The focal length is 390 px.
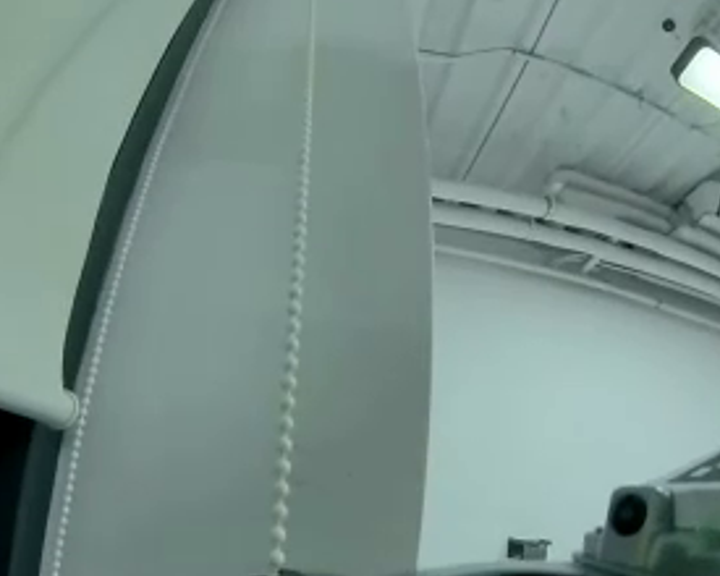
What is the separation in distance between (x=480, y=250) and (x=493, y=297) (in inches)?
9.65

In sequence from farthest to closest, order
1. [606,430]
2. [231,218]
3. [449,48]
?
[606,430]
[449,48]
[231,218]

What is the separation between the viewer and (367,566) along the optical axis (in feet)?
0.605

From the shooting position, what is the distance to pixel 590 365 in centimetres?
203.9

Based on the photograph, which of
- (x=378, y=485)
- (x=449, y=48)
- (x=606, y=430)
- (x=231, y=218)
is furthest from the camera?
(x=606, y=430)

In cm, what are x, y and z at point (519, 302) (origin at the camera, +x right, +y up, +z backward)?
(83.3, -5.4, -211.1)

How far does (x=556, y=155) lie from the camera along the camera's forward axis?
1.971 m

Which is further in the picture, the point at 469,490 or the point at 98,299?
the point at 469,490

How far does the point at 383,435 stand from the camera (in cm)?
22.2

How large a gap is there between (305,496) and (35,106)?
0.812ft

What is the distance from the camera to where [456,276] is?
210.0cm

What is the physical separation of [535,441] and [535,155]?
135.7 cm

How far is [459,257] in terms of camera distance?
7.065 feet

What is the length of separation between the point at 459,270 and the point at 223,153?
6.268 ft

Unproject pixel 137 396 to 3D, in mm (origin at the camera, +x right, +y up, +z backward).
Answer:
(-135, -63, -208)

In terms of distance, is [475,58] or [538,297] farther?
[538,297]

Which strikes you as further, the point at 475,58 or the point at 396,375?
the point at 475,58

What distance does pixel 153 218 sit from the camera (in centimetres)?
27.0

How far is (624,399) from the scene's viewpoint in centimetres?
199.5

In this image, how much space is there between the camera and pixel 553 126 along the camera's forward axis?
1.835 metres

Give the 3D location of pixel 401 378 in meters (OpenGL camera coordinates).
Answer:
(0.027, -0.054, -0.241)

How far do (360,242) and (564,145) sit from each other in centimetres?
201.1

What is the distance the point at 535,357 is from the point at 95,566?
2.115 metres
